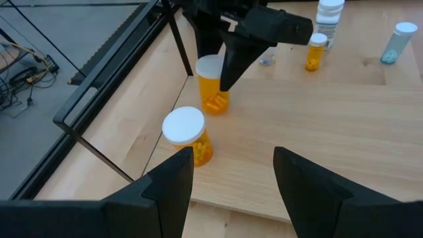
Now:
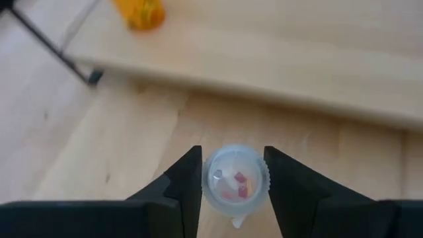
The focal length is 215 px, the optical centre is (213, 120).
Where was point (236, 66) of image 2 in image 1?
[273, 197]
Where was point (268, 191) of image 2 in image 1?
on the gripper
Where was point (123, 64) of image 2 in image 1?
hidden
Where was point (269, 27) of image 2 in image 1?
hidden
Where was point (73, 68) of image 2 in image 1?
hidden
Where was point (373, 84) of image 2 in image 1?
hidden
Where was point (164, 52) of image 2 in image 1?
[216, 183]
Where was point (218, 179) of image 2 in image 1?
out of view
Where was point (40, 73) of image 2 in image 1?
[114, 187]
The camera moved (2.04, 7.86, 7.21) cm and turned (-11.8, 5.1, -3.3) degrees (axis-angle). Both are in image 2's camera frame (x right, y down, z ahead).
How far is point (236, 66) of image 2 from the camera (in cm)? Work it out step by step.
Match in image 1: (273, 197)
Lens distortion: small
Without the rotation = (273, 197) rotated by (11.8, -5.1, 3.3) degrees = (247, 151)
Shift in y = 151 - 66 = 85 px
Pixels from centre = 151 - 120 = 31 px
Depth = (focal length × move down - pixels from centre × move ahead) / shift = (215 × 7.86 - 31 × 7.21) / 85 = (1689.9 - 223.51) / 85 = 1466.39 / 85 = 17.3 cm
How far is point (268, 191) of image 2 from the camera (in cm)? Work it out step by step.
Match in image 1: it moves with the camera, so can't triangulate
Estimated depth ≈ 9.5 cm
